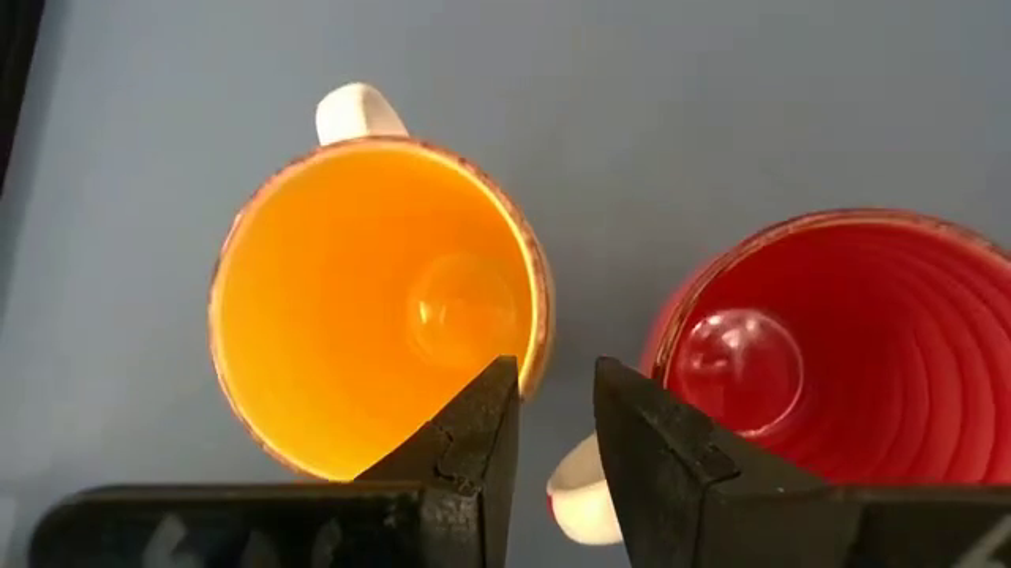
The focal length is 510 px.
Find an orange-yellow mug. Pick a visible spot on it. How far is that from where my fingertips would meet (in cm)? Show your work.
Where the fingertips would meet: pixel (557, 378), depth: about 11.0 cm
Orange-yellow mug: pixel (327, 291), depth: about 15.8 cm
Ahead = object depth - fingertip depth = 15.8 - 11.0 = 4.8 cm
Right of the fingertips: about -6.6 cm
Down from the fingertips: about -1.8 cm
Distance = sqrt(ahead^2 + right^2 + down^2) = sqrt(4.8^2 + (-6.6)^2 + (-1.8)^2) = 8.4 cm
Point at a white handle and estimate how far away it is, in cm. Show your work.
Location: (356, 115)
Edge pixels: (316, 116), (392, 108)
Size in the image = sqrt((392 - 316)^2 + (116 - 108)^2) = 76 px
Real size: about 2.4 cm
Distance from the camera = focal length * real size / size in the image = 510 * 2.4 / 76 = 16.1 cm
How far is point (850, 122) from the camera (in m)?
0.20
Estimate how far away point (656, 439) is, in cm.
7.2
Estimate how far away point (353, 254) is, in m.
0.16
